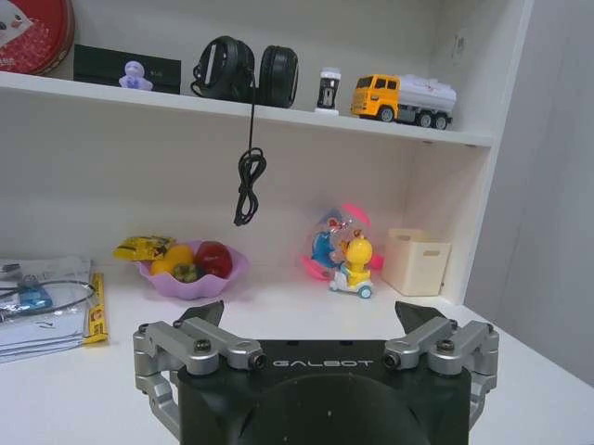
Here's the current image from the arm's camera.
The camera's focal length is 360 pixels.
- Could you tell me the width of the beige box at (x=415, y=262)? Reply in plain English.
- Side to side, the width of the beige box at (x=415, y=262) is about 4.9 inches.
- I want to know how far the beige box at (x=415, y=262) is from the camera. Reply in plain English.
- The range from the camera to the beige box at (x=415, y=262) is 29.3 inches.
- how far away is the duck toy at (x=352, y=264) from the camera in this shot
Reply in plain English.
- From the viewpoint of this photo, the duck toy at (x=352, y=264) is 28.9 inches away.
